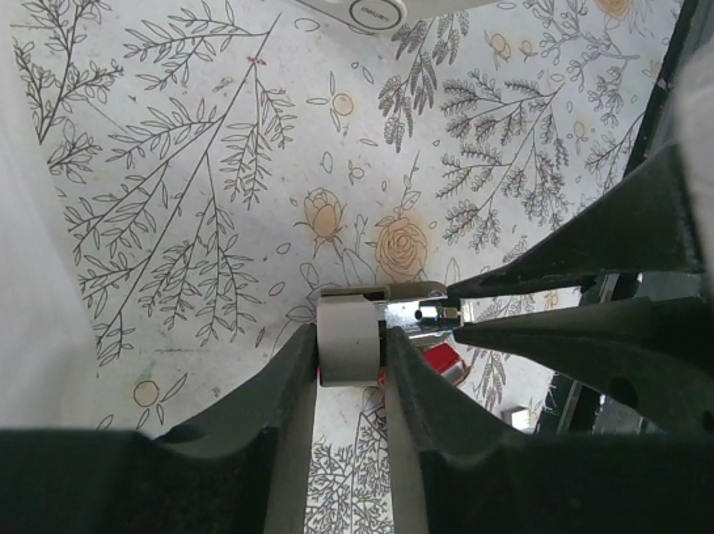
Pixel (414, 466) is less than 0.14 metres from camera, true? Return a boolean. True
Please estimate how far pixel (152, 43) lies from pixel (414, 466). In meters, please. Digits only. 0.165
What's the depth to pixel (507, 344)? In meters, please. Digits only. 0.159
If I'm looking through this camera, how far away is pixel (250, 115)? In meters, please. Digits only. 0.189
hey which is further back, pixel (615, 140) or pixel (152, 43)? pixel (615, 140)
